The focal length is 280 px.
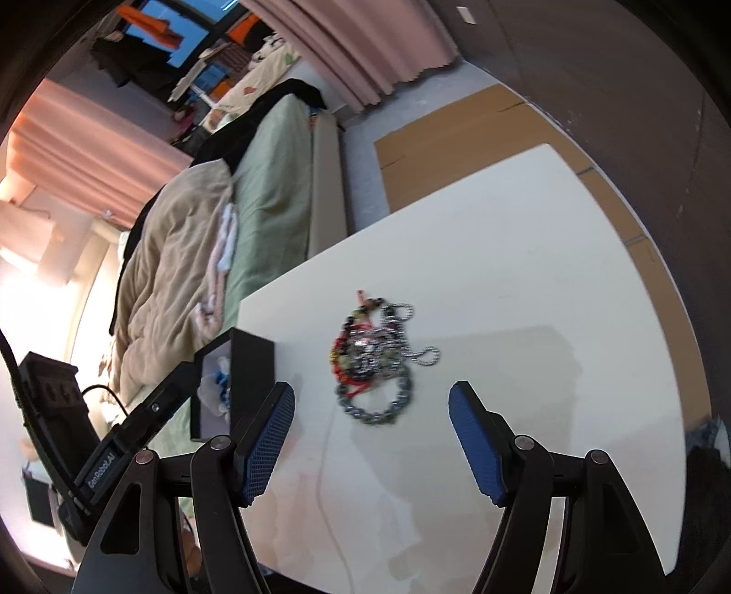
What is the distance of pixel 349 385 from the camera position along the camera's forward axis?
233 mm

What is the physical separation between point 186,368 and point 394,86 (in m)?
1.746

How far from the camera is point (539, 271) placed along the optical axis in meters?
0.169

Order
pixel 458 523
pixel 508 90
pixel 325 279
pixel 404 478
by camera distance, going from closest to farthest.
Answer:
pixel 458 523 → pixel 404 478 → pixel 325 279 → pixel 508 90

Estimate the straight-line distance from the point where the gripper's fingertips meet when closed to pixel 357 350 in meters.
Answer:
0.104

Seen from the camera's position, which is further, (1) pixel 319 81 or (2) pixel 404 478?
(1) pixel 319 81

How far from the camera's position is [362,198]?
3.408 feet

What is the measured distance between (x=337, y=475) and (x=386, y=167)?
1.095 m

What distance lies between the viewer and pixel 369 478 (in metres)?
0.193

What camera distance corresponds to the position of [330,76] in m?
1.026

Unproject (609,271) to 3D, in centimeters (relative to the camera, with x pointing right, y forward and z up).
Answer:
(15.9, 13.4, 2.9)

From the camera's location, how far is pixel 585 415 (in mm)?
123

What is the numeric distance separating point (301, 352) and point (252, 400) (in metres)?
0.071

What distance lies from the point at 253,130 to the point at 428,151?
2.227ft

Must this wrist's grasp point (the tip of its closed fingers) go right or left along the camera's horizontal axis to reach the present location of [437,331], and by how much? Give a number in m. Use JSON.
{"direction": "right", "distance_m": 0.049}

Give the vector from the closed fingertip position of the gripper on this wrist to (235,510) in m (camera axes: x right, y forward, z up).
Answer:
(-0.034, -0.079, -0.011)

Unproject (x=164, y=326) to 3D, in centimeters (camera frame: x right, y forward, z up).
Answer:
(-39.1, 43.2, -2.4)

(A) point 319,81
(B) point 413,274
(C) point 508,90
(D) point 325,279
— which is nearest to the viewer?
(B) point 413,274

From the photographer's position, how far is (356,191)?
1.080 m

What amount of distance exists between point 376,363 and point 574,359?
0.476 ft

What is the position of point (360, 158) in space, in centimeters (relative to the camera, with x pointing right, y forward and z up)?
(-4.1, 115.5, 71.6)

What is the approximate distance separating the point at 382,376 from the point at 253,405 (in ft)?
0.446

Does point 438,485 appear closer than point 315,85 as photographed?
Yes

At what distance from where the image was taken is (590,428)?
0.386ft

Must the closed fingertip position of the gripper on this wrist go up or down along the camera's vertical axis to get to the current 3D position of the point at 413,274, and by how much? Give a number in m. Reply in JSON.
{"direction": "up", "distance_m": 0.070}

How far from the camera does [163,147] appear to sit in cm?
119.9

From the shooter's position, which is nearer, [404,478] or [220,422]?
[404,478]
